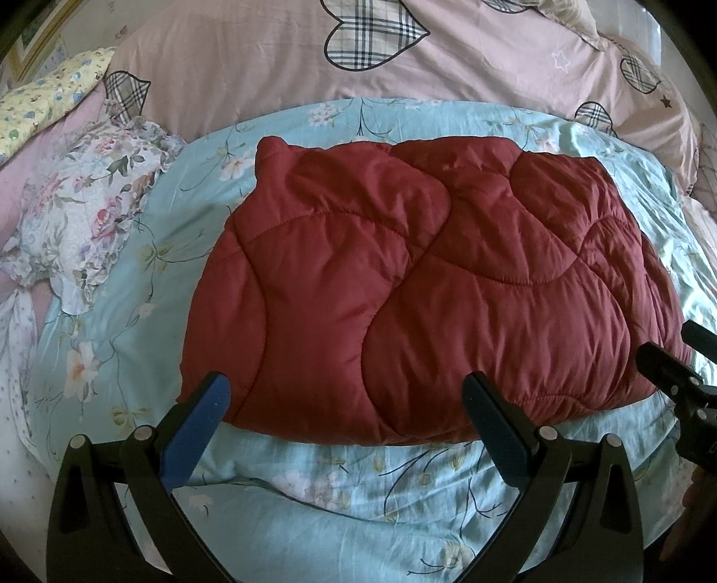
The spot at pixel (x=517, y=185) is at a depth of 209 mm.
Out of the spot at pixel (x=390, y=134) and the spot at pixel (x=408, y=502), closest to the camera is the spot at pixel (x=408, y=502).
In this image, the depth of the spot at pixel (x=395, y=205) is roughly 206 mm.
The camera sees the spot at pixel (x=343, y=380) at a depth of 151 mm.
